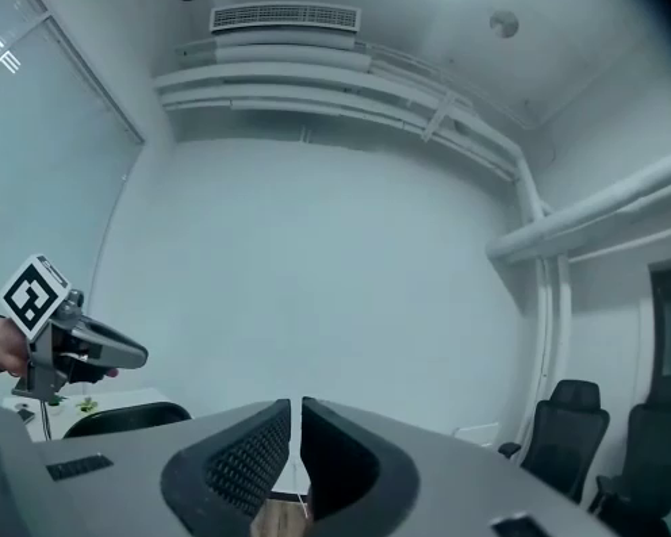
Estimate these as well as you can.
### What's the depth to the surface at x=296, y=210?
The surface at x=296, y=210 lies at roughly 138 cm from the camera.

### Would you say the surface at x=441, y=288 sits under 100 cm away from the camera?
no

### Tell me the distance from the camera to the surface at x=209, y=368.
The z-distance from the camera to the surface at x=209, y=368 is 98 cm.

### Estimate the true distance between the surface at x=441, y=288 and the surface at x=355, y=279.
A straight line from the surface at x=441, y=288 to the surface at x=355, y=279 would be 66 cm long.

